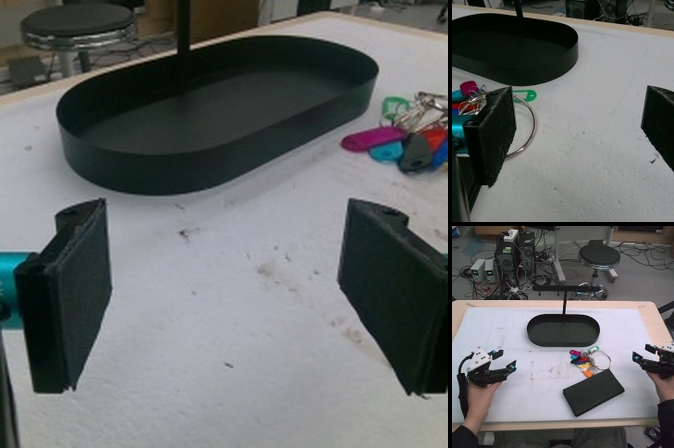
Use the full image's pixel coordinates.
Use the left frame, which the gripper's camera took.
Depth reading at the tray at [215, 163]? (Unit: centimeters)
approximately 25.4 centimeters

The tray at [215, 163] is how far from the spot at pixel [284, 90]? (Unit: centimeters)
approximately 18.1 centimeters

Assess if the spot at pixel [395, 69] is at a larger distance from the camera than the spot at pixel [351, 92].
yes

Order the spot at pixel [34, 75] and the spot at pixel [40, 163] by distance to the camera: which is closest?
the spot at pixel [40, 163]

Given the spot at pixel [253, 207] and the spot at pixel [325, 157], return the one closer to the camera.
the spot at pixel [253, 207]

camera to the spot at pixel [284, 90] distance pls
(Unit: centimeters)
approximately 39.8 centimeters

I need the actual distance from the spot at pixel [395, 69] to the spot at pixel [40, 163], not the on-screen one. (Unit: centimeters)
approximately 38.0 centimeters

